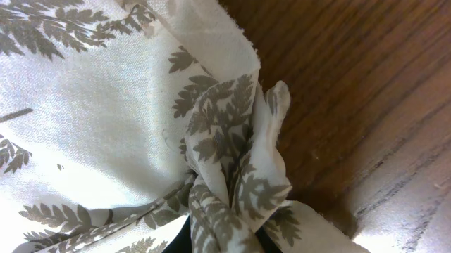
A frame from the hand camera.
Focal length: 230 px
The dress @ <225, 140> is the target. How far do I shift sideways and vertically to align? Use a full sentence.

For a straight-on approach to the dress @ <225, 140>, shift the end effector 0.0 inches to the right and 1.2 inches up.

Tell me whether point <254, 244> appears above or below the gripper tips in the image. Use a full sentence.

In the image, point <254, 244> is below the gripper tips.

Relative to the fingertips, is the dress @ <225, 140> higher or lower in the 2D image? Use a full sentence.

The dress @ <225, 140> is higher in the 2D image.

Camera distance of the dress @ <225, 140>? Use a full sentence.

From the lens, the dress @ <225, 140> is about 3.4 inches away.

